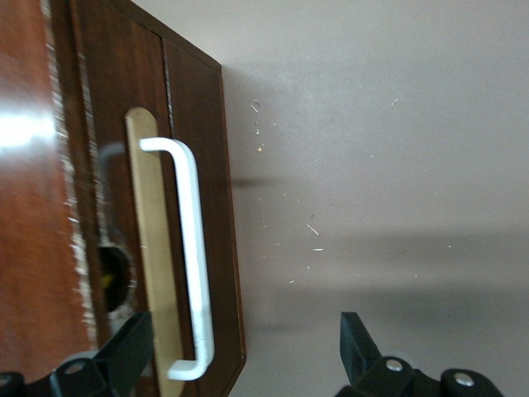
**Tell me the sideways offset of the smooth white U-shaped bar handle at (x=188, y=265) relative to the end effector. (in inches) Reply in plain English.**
Probably 1.5 inches left.

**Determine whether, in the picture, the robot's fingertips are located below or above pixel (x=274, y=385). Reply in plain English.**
The robot's fingertips appear above pixel (x=274, y=385) in the picture.

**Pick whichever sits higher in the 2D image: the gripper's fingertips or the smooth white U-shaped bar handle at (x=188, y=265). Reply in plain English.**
In the 2D image, the smooth white U-shaped bar handle at (x=188, y=265) appears higher than the gripper's fingertips.

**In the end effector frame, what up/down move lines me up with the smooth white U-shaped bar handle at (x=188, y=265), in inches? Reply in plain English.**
Target offset 0.8 inches up.

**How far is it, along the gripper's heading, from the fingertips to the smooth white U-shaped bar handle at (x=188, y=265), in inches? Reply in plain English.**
It's 1.5 inches.

